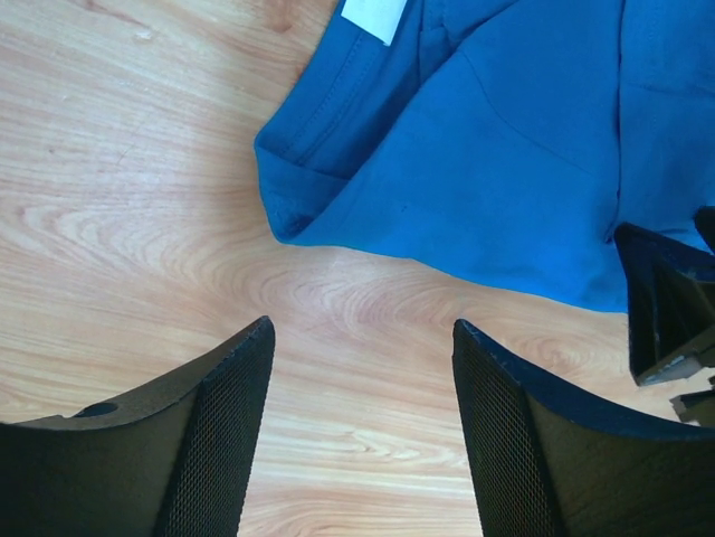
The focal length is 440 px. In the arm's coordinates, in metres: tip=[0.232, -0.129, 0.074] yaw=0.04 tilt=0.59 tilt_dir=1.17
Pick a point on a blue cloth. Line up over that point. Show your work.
Blue cloth: at (485, 148)
Where the gripper would land: (325, 269)
Error right in the image ~ 0.069 m
Error up in the image ~ 0.056 m
Image right, in the arm's axes = (cos(yaw), sin(yaw)) = (cos(0.04), sin(0.04)) = (0.999, 0.040)
Image up, in the arm's axes = (-sin(yaw), cos(yaw)) = (-0.040, 0.999)
Move = error right * image right + error up * image up = 0.069 * (0.999, 0.040) + 0.056 * (-0.040, 0.999) = (0.067, 0.059) m
Target = tip + move = (0.232, -0.129) + (0.067, 0.059) = (0.299, -0.070) m
Length of the move = sqrt(0.067**2 + 0.059**2) = 0.089 m
Already lined up (within 0.02 m)? 0.089 >= 0.02, so no
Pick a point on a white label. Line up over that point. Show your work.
White label: at (378, 17)
Where the gripper would land: (325, 269)
Error right in the image ~ 0.021 m
Error up in the image ~ 0.106 m
Image right, in the arm's axes = (cos(yaw), sin(yaw)) = (cos(0.04), sin(0.04)) = (0.999, 0.040)
Image up, in the arm's axes = (-sin(yaw), cos(yaw)) = (-0.040, 0.999)
Move = error right * image right + error up * image up = 0.021 * (0.999, 0.040) + 0.106 * (-0.040, 0.999) = (0.017, 0.107) m
Target = tip + move = (0.232, -0.129) + (0.017, 0.107) = (0.249, -0.022) m
Length of the move = sqrt(0.017**2 + 0.107**2) = 0.108 m
Already lined up (within 0.02 m)? 0.108 >= 0.02, so no
